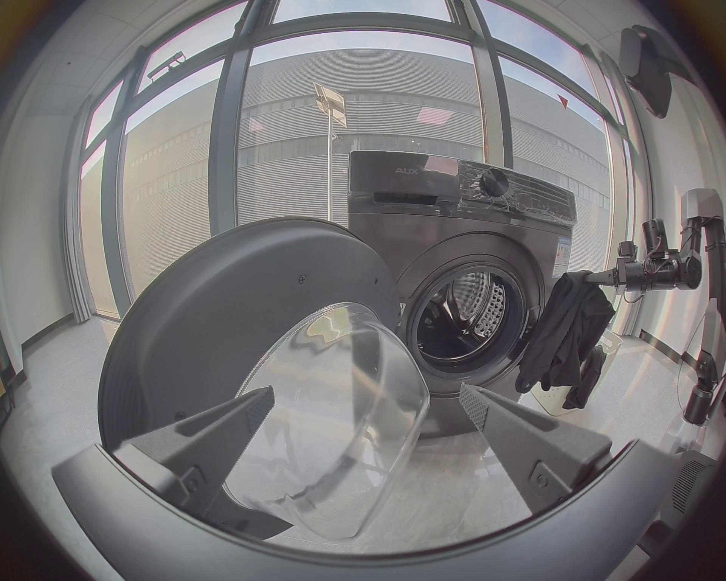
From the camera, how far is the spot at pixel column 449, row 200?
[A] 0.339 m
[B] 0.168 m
A
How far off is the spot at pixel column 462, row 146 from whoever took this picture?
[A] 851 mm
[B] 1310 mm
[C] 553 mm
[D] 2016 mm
A
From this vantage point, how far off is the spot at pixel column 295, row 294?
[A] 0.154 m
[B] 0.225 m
A
